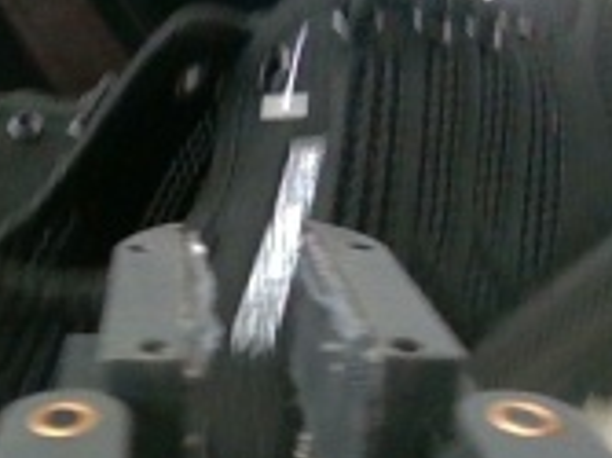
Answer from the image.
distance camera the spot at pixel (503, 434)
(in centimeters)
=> Maybe 7.1 cm.
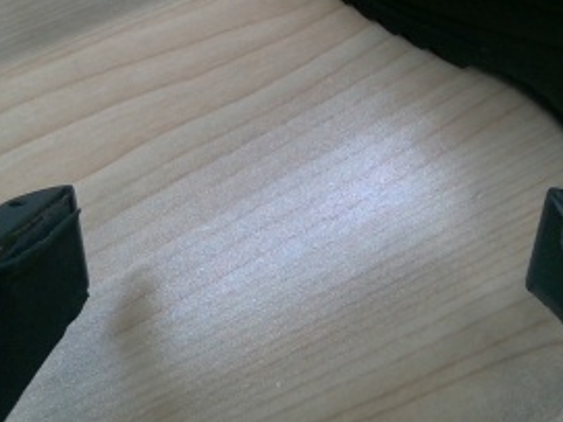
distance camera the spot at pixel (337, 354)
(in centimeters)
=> Maybe 10.5 cm.
